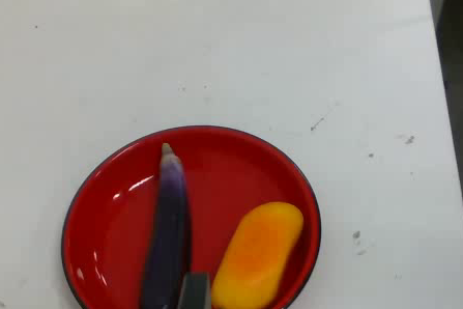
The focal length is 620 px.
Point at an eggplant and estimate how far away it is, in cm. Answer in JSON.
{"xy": [169, 252], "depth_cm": 55.6}
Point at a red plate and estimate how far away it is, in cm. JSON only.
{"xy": [236, 172], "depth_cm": 63.1}
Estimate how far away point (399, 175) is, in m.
0.628
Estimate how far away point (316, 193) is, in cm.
62.0
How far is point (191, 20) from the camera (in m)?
0.770
